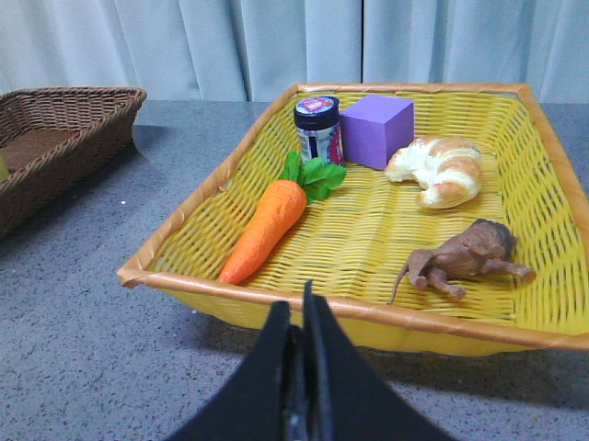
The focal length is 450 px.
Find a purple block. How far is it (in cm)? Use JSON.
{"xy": [377, 124], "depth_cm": 47.9}
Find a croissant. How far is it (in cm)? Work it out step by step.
Position in the image: (444, 164)
Edge pixels: (384, 172), (480, 172)
Size in pixels = 480 − 384 = 96 px
Real size ≈ 9.8 cm
Depth = focal length × real size ÷ size in pixels = 450 × 9.8 ÷ 96 = 45.9 cm
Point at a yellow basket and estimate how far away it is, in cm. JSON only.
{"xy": [351, 243], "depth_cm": 40.6}
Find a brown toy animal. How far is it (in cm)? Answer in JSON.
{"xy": [481, 250], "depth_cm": 33.2}
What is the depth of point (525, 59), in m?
0.653
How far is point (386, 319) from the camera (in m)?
0.247
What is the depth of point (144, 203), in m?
0.507
